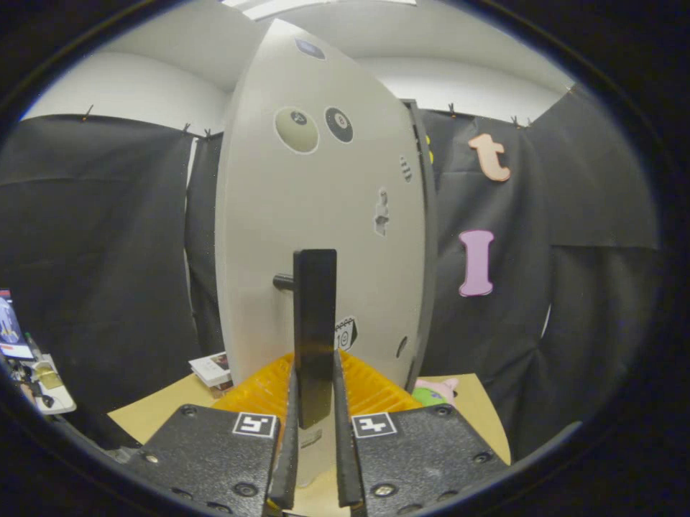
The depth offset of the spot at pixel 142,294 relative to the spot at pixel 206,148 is -28.1 centimetres.
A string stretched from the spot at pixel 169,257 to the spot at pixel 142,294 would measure 26.7 centimetres.
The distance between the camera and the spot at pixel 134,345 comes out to 70.7 centimetres.
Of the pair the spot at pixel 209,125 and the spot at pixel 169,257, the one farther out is the spot at pixel 209,125.
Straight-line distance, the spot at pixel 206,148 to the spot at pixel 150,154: 36.9 centimetres.
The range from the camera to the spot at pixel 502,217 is 81.5 centimetres.
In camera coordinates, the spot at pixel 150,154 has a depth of 77.5 centimetres.
